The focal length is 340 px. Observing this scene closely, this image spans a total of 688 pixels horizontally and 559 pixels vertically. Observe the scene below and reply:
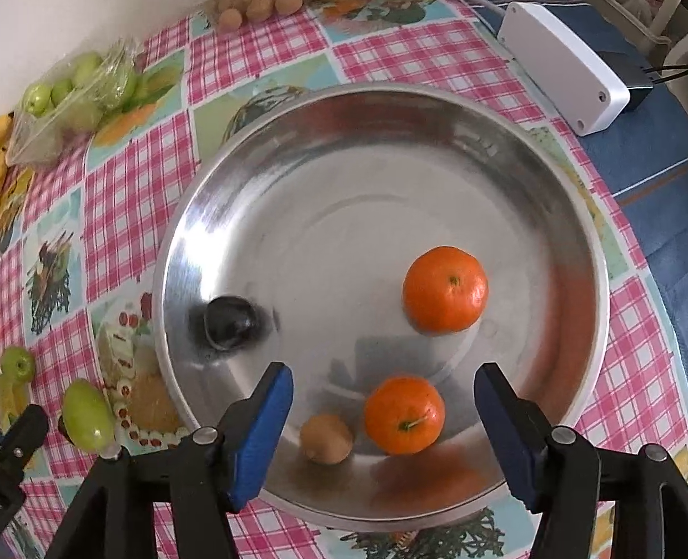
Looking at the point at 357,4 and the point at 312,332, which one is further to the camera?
the point at 357,4

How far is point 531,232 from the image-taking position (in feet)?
0.541

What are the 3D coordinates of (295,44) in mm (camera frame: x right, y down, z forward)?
(-45, -193, 231)

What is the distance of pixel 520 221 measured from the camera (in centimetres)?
16.9

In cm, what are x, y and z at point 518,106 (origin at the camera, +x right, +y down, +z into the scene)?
(12.0, -12.3, 19.4)

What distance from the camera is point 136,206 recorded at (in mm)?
218

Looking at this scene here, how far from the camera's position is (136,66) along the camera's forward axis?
0.242m

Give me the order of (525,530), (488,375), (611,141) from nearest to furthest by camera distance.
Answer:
(488,375)
(525,530)
(611,141)

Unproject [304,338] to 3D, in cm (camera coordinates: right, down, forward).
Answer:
(-2.1, 3.1, 17.9)

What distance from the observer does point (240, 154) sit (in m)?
0.180

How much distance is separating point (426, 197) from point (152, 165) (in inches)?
8.09

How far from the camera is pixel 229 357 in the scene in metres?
0.177

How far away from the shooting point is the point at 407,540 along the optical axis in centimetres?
14.3

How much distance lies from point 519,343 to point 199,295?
0.576 ft

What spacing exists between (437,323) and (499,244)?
0.211ft

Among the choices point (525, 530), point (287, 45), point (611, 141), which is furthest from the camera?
point (287, 45)

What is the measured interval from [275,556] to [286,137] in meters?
0.248

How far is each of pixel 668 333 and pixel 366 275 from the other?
20.1 cm

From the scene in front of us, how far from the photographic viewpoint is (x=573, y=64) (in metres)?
0.153

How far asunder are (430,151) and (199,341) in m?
0.169

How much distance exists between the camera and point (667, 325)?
0.142 meters

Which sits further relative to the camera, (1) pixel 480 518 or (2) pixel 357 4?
(2) pixel 357 4

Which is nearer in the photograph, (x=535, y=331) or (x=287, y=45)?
(x=535, y=331)
